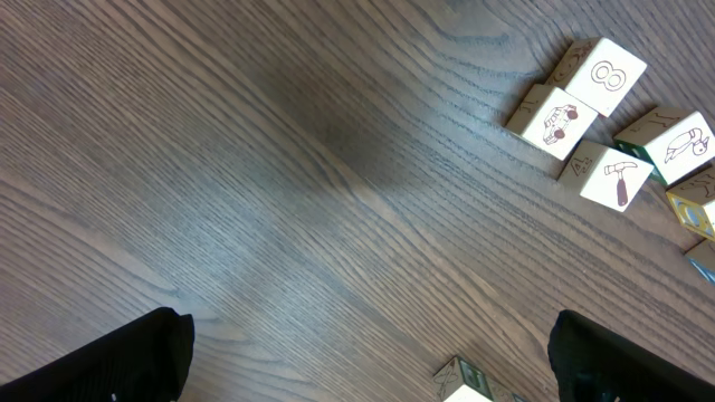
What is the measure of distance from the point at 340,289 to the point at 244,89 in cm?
15.5

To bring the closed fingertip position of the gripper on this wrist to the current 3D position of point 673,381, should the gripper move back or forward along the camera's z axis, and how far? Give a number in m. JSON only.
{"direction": "back", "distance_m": 0.035}

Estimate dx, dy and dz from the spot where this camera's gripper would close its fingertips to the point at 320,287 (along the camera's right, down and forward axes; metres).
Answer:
(-0.028, 0.030, 0.177)

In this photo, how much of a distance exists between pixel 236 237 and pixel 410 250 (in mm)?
125

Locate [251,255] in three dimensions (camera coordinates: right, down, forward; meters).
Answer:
(-0.078, 0.039, 0.265)

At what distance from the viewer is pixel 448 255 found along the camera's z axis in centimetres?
25.9

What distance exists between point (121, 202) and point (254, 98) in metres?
0.124

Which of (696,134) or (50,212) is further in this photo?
(50,212)

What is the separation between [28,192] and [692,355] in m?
0.511

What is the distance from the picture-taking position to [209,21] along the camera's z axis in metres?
0.212

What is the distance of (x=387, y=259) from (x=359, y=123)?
0.099 meters

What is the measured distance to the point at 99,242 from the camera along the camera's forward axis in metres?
0.266

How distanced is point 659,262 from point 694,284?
0.034 m

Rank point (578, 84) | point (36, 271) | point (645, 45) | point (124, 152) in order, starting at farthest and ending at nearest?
1. point (36, 271)
2. point (124, 152)
3. point (645, 45)
4. point (578, 84)

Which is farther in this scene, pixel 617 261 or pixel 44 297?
pixel 44 297

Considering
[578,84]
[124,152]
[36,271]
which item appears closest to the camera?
[578,84]

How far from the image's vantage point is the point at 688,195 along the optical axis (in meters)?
0.222

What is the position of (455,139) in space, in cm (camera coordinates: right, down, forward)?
(6.1, -4.0, 23.1)

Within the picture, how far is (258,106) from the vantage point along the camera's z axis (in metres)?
0.228

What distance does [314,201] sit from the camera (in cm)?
24.9

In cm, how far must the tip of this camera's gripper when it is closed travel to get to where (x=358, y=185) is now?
15.5

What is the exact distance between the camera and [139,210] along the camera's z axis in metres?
0.256

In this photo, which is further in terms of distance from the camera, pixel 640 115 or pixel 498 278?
pixel 498 278

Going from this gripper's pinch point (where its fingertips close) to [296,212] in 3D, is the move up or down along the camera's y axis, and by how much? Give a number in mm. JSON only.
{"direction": "up", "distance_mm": 26}

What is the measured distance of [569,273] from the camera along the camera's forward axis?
26.1 centimetres

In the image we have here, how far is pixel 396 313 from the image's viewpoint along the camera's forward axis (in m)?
0.278

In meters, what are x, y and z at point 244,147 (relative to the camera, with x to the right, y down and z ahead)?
(-0.075, -0.035, 0.238)
